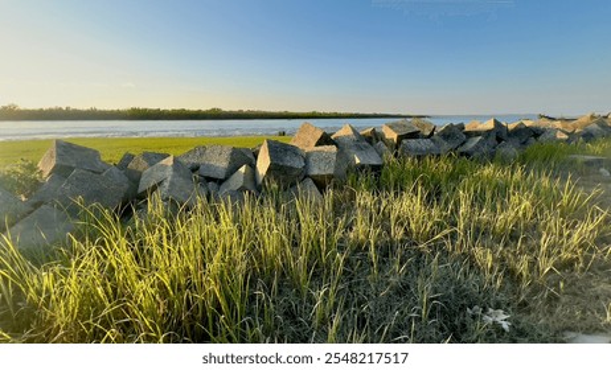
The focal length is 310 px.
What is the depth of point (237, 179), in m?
2.639
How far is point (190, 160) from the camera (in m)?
2.918
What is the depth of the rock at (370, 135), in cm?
399.0
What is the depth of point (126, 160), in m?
2.984
